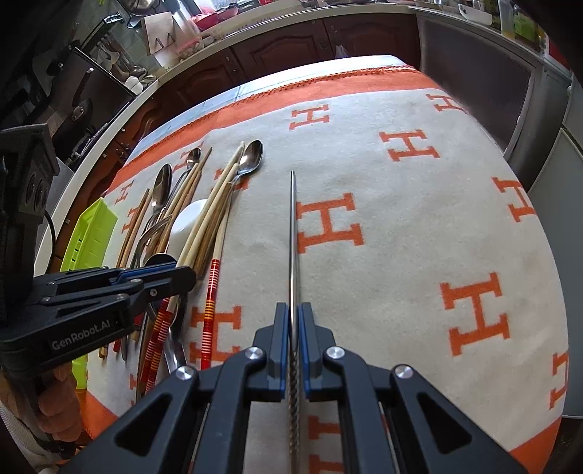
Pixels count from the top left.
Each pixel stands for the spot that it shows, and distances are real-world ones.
Q: For the log: distance between pixel (347, 223) and pixel (361, 255)? Tell me briefly.
A: It comes to 26 millimeters.
Q: Which is nearer to us in this shot, pixel (260, 244) or pixel (361, 255)? Tell me briefly.
A: That's pixel (361, 255).
Q: Which is the far one, pixel (279, 78) or pixel (429, 210)? Tell me briefly.
A: Pixel (279, 78) is the more distant one.
Q: Give the depth of pixel (347, 223) relative to the camera. Tell me briefly.
A: The depth is 149 millimeters.
Q: depth from camera for pixel (302, 226)
Tell me briefly.
A: It's roughly 160 millimeters from the lens.
Q: Tell me the distance between the camera and pixel (180, 306). Tell me briefly.
A: Depth: 161 millimeters.
